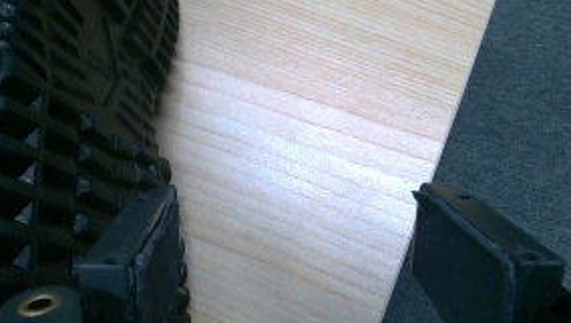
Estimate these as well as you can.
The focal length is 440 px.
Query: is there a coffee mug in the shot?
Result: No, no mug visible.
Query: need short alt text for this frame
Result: Gripper over pale wood beside black gridded object
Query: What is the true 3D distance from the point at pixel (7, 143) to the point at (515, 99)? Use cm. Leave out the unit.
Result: 99.5
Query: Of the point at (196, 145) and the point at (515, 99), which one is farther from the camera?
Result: point at (515, 99)
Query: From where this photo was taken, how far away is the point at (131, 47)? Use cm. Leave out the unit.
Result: 16.1
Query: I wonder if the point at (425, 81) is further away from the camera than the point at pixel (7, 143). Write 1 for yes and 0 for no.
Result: 1
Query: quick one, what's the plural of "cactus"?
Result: Cacti (cactuses also works)
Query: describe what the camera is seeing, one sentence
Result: A gripper's two dark jaws are held over a light wood-grain surface, with a black ridged, grid-patterned object on the left and dark grey textured material on the right.
